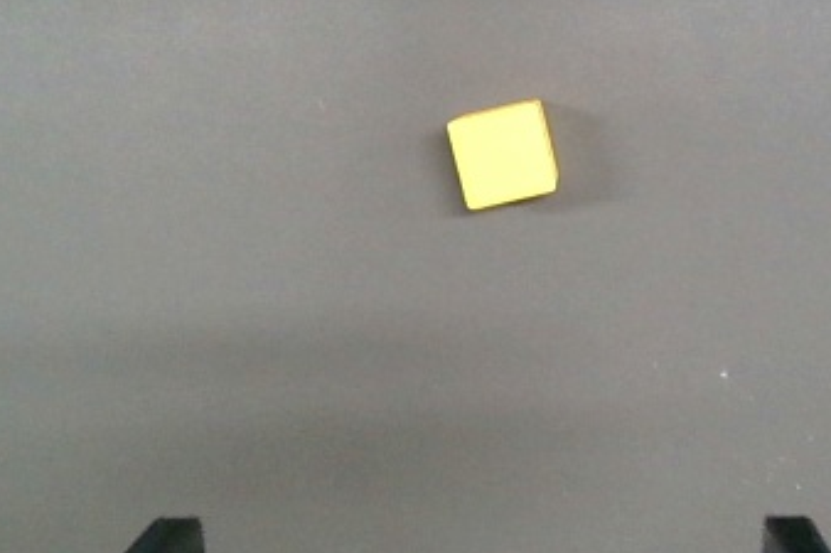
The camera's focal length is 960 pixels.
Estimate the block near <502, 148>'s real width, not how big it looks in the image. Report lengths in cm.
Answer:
5.3 centimeters.
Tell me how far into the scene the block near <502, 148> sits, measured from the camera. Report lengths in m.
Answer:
0.517 meters.
